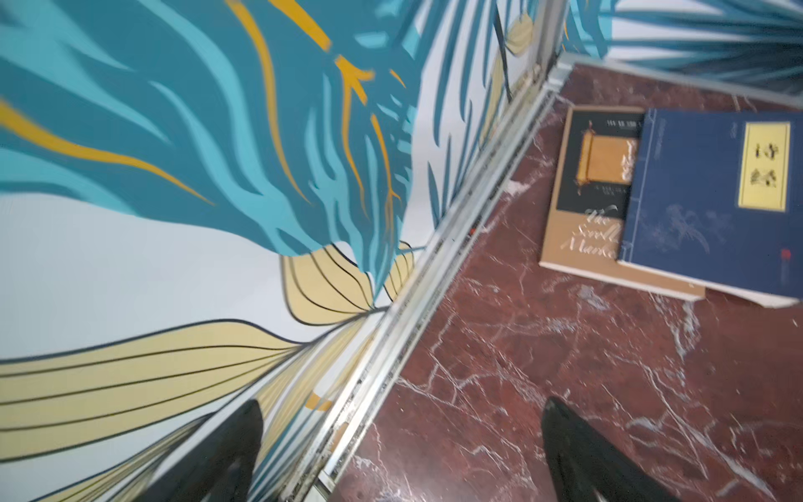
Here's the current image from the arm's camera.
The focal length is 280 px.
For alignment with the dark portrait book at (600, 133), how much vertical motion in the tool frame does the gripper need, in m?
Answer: 0.052 meters up
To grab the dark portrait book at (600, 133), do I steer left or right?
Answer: right
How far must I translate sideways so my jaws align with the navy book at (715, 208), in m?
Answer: 0.315 meters to the right
